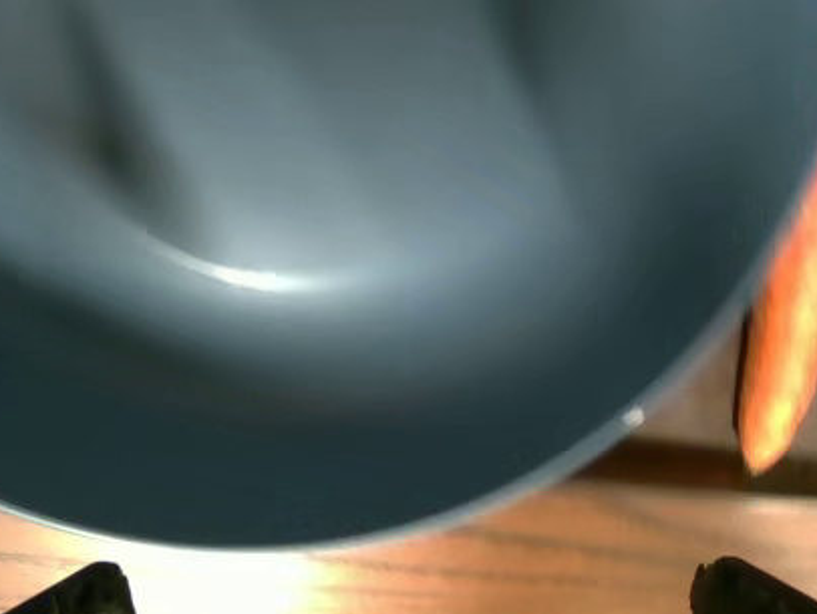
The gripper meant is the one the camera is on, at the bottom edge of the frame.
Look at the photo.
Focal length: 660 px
<question>How far would my fingertips travel in a straight line to get to the large dark blue round dish located at (304, 240)? (Unit: centimeters)</question>
<answer>The gap from the gripper tips to the large dark blue round dish located at (304, 240) is around 9.1 cm.</answer>
